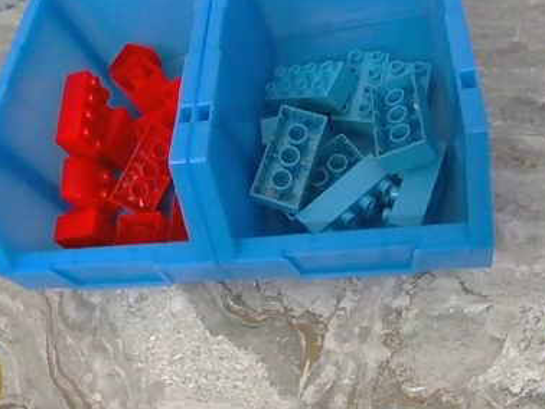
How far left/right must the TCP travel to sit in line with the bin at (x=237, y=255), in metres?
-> Left 0.018 m.
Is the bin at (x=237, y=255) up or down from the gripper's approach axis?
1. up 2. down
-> 2. down
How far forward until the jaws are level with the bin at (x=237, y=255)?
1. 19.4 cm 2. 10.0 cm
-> 1. 19.4 cm
